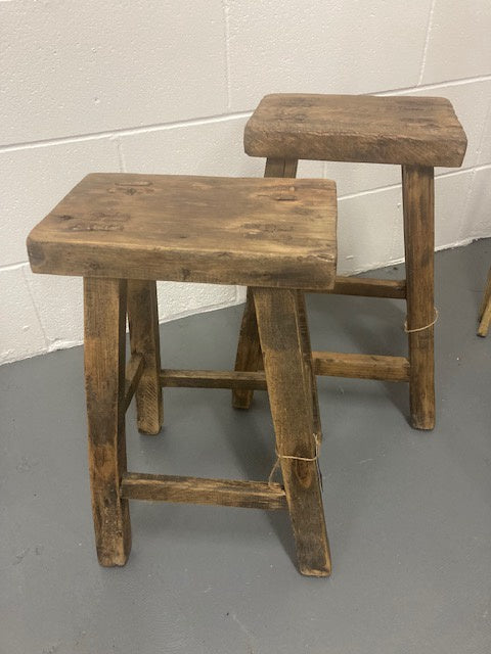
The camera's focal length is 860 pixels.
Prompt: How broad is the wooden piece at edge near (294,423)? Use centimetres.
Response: Best guess: 4.8 cm.

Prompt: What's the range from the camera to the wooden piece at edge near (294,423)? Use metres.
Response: It's roughly 1.114 m from the lens.

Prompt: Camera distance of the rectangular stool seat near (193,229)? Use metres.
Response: Approximately 1.033 m.

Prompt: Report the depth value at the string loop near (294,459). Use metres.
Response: Maybe 1.140 m.

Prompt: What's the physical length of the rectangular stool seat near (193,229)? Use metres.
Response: Approximately 0.363 m.

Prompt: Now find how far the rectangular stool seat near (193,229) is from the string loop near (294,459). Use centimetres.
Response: Just about 33.6 cm.

